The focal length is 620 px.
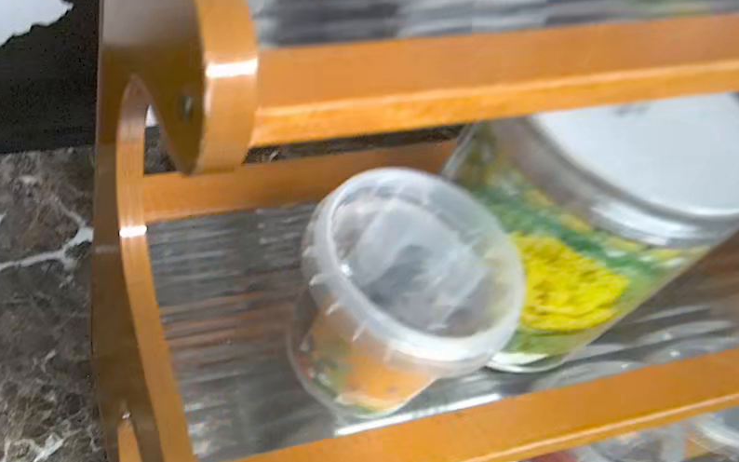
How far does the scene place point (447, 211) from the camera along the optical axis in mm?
235

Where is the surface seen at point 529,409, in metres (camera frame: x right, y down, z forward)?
(0.055, 0.064, 0.275)

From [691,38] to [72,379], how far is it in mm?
337

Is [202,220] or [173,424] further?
[202,220]

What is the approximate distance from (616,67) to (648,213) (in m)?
0.062

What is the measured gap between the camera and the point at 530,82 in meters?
0.156

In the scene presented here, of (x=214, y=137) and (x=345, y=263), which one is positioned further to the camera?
(x=345, y=263)

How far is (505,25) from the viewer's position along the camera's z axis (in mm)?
173

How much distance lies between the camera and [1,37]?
399 mm

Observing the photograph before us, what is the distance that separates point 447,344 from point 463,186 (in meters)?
0.069

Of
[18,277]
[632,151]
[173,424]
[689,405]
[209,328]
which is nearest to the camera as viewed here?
[173,424]

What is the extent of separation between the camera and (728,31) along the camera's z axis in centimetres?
19.4

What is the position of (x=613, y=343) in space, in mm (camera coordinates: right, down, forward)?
(96, 45, 318)

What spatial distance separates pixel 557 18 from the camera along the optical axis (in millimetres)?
180

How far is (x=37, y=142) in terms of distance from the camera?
46.1 centimetres

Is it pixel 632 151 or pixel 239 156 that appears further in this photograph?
pixel 632 151

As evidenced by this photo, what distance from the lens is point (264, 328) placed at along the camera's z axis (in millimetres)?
257

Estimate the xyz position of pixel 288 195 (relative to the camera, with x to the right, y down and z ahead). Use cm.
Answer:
(-3.9, -1.6, 30.0)

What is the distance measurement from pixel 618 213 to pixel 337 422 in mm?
111

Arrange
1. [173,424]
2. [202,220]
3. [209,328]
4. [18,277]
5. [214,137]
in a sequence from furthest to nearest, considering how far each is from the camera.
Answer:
[18,277]
[202,220]
[209,328]
[173,424]
[214,137]

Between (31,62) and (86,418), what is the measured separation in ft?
0.843

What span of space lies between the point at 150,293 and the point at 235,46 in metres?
0.129

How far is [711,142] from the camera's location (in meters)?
0.240
